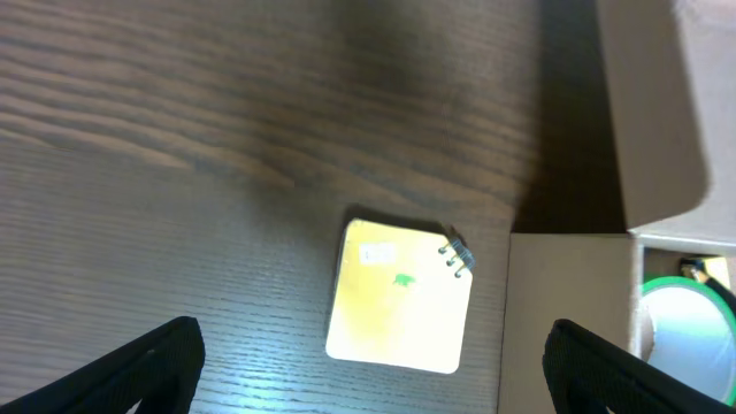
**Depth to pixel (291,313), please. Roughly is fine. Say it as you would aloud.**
Twenty-two centimetres.

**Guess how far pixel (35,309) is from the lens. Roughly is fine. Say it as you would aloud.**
Twenty centimetres.

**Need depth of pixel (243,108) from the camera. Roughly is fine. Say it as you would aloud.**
Twenty-two centimetres.

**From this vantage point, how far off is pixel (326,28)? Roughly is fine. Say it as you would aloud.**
Twenty-three centimetres.

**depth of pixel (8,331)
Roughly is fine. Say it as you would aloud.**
Twenty centimetres.

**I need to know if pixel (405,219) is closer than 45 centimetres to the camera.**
Yes.

